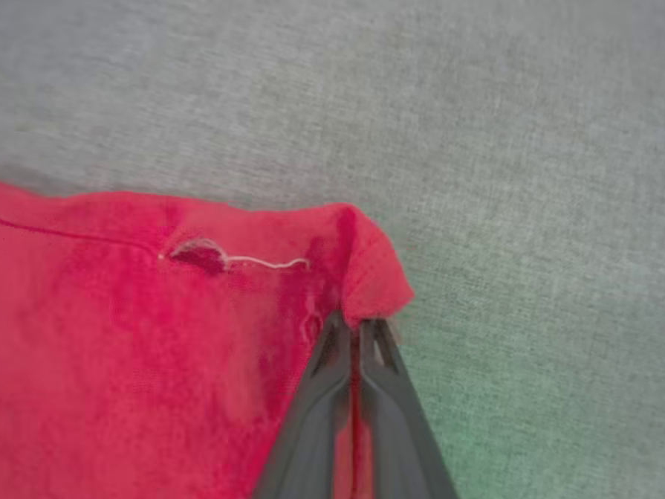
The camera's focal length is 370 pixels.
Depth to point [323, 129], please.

about 13.5 cm

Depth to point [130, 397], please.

about 11.4 cm

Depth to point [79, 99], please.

about 13.8 cm

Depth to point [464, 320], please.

about 12.2 cm

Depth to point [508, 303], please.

about 12.3 cm

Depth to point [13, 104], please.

about 13.8 cm

